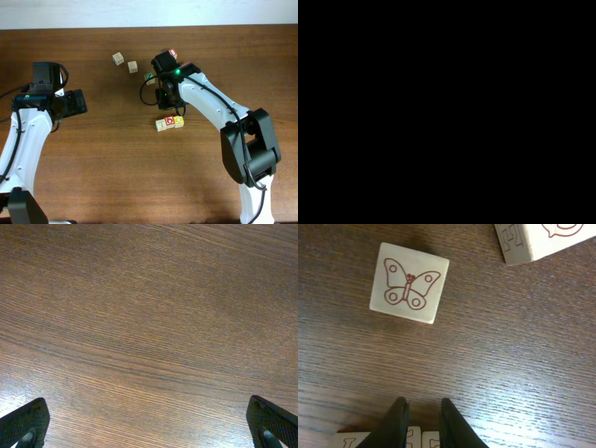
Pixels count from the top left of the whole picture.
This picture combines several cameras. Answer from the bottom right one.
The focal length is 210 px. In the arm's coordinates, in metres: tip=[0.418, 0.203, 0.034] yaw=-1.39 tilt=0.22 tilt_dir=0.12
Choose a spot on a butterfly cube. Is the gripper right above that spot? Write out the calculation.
Butterfly cube: at (410, 283)
Going straight down, the gripper lands at: (421, 372)
Gap right in the image: about -0.006 m
Gap up in the image: about 0.056 m
Image right, in the arm's axes = (cos(yaw), sin(yaw)) = (cos(-1.39), sin(-1.39)) = (0.180, -0.984)
Image up, in the arm's axes = (-sin(yaw), cos(yaw)) = (0.984, 0.180)
Move = gap right * image right + gap up * image up = -0.006 * (0.180, -0.984) + 0.056 * (0.984, 0.180) = (0.054, 0.016) m
Target = tip + move = (0.418, 0.203) + (0.054, 0.016) = (0.472, 0.219) m
Distance to move = sqrt(0.054^2 + 0.016^2) = 0.056 m
Lined up (within 0.02 m)? 0.056 >= 0.02, so no
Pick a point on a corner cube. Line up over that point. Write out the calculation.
Corner cube: at (548, 236)
Going straight down, the gripper lands at: (421, 372)
Gap right in the image: about 0.053 m
Gap up in the image: about 0.076 m
Image right, in the arm's axes = (cos(yaw), sin(yaw)) = (cos(-1.39), sin(-1.39)) = (0.180, -0.984)
Image up, in the arm's axes = (-sin(yaw), cos(yaw)) = (0.984, 0.180)
Move = gap right * image right + gap up * image up = 0.053 * (0.180, -0.984) + 0.076 * (0.984, 0.180) = (0.084, -0.038) m
Target = tip + move = (0.418, 0.203) + (0.084, -0.038) = (0.502, 0.165) m
Distance to move = sqrt(0.084^2 + (-0.038)^2) = 0.092 m
Already lined up (within 0.02 m)? 0.092 >= 0.02, so no
